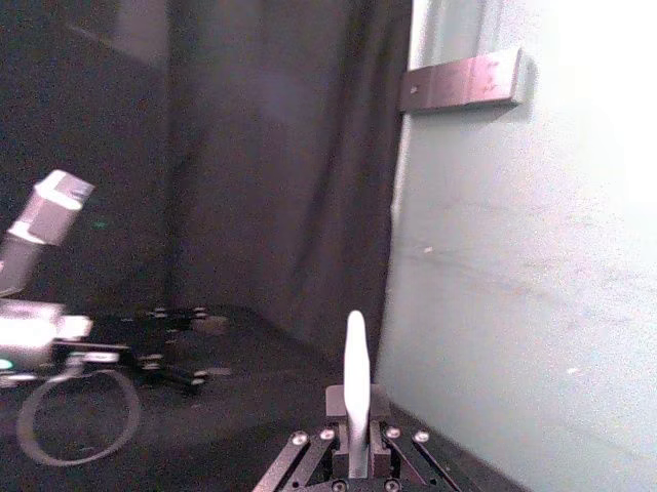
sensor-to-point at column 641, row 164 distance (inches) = 22.6
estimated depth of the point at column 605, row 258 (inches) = 23.9
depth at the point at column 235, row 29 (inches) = 29.4
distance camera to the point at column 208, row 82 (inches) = 29.6
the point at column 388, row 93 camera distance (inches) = 34.2
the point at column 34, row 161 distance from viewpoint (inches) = 26.0
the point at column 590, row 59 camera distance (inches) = 24.5
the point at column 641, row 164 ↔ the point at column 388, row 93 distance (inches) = 19.0
